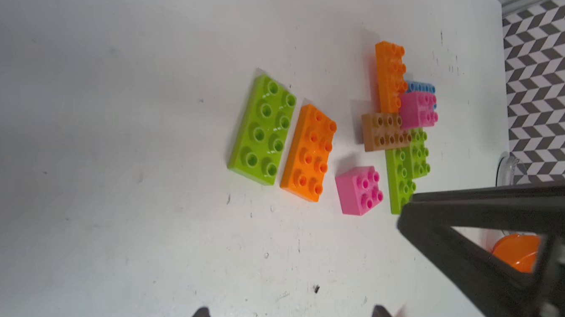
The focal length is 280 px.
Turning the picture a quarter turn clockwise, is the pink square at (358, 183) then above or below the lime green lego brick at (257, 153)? below
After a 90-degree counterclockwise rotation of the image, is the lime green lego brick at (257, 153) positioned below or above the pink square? below
